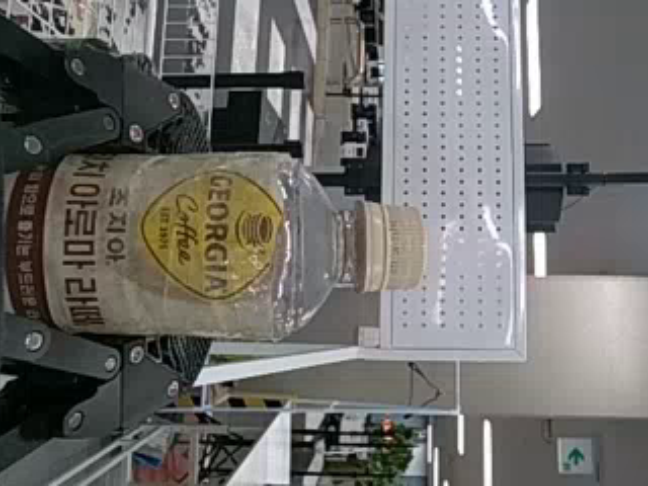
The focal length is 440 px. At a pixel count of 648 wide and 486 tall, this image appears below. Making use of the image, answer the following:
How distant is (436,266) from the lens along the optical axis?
1.857 feet

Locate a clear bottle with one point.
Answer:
[304,244]

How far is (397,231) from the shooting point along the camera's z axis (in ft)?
0.43

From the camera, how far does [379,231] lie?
0.423 feet

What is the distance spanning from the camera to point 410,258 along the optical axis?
13.0 centimetres
